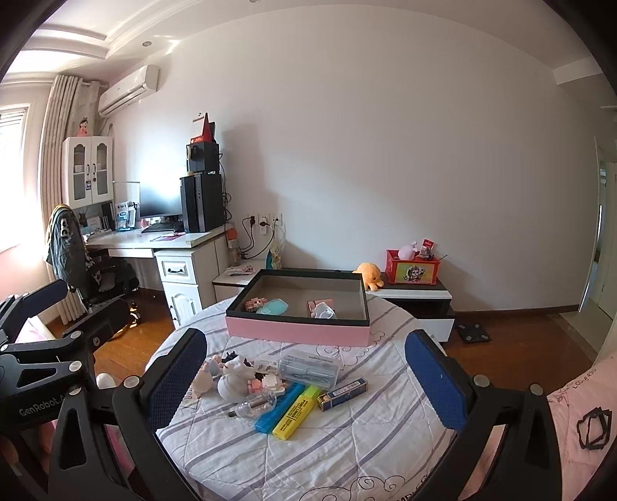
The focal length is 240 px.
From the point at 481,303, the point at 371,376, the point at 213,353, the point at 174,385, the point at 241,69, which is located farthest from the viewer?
the point at 481,303

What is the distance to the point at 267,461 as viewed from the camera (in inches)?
8.14

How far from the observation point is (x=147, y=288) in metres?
2.134

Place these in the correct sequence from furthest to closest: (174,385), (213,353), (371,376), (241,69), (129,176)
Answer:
(129,176) > (241,69) > (213,353) > (371,376) > (174,385)

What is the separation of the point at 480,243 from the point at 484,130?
0.880 metres

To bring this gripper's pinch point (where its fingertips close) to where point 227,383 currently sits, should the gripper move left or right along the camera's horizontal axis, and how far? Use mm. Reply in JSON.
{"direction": "left", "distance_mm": 108}

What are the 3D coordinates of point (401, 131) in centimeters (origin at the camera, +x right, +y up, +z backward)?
(65.4, 89.2, -132.7)

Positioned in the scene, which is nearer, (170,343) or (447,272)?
(170,343)

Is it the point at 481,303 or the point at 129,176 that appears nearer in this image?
the point at 481,303

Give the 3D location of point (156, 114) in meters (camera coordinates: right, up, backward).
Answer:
(-1.328, 1.349, -1.514)

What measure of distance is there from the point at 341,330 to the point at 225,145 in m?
1.627

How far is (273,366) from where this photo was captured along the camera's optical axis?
341 mm

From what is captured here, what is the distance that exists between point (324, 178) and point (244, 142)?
641 mm

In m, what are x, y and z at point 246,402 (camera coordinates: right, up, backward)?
(-0.079, -0.190, -0.279)

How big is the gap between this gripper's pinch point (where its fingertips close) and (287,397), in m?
0.234

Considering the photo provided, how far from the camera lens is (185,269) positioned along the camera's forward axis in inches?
49.30

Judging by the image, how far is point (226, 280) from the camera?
1.440m

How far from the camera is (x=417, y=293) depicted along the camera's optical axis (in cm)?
130.7

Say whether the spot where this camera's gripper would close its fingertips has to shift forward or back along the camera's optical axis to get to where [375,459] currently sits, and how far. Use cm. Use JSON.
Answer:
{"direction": "forward", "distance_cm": 7.4}

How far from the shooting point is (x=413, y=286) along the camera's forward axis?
4.572ft

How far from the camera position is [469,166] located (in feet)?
4.256

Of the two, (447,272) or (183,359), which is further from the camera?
(447,272)

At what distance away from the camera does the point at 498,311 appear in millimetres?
1558

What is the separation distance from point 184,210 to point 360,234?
117.2 cm

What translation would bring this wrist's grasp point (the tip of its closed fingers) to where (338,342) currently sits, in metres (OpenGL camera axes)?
(0.063, -0.112, -0.303)

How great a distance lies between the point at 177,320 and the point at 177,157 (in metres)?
1.281

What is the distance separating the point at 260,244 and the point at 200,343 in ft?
5.364
